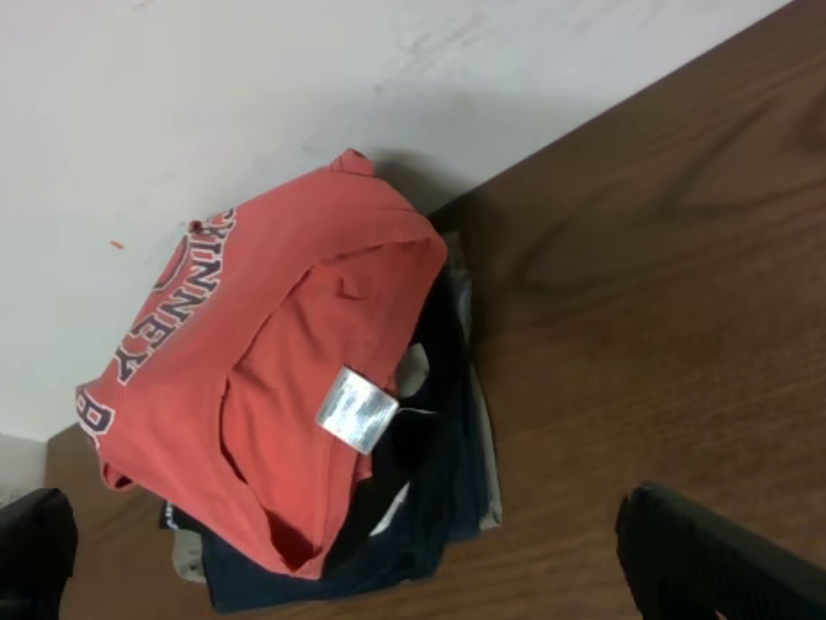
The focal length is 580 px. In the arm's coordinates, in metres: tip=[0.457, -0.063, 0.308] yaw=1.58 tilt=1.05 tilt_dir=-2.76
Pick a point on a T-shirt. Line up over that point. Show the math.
T-shirt: pixel (298, 277)
Where the gripper would land: (636, 587)
Error right in the image: about -0.119 m
Error up in the image: about 0.154 m
Image right, in the arm's axes = (cos(yaw), sin(yaw)) = (cos(1.58), sin(1.58)) = (-0.009, 1.000)
Image up, in the arm's axes = (-sin(yaw), cos(yaw)) = (-1.000, -0.009)
Move = error right * image right + error up * image up = -0.119 * (-0.009, 1.000) + 0.154 * (-1.000, -0.009) = (-0.153, -0.120) m
Goal = tip + move = (0.457, -0.063) + (-0.153, -0.120) = (0.304, -0.183) m
Distance to move = sqrt((-0.153)^2 + (-0.120)^2) = 0.194 m
Lined up before moving (within 0.02 m)? 0.194 >= 0.02, so no
